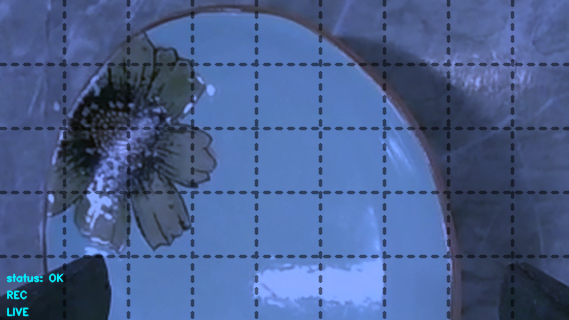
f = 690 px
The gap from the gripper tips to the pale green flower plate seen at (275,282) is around 12 cm.
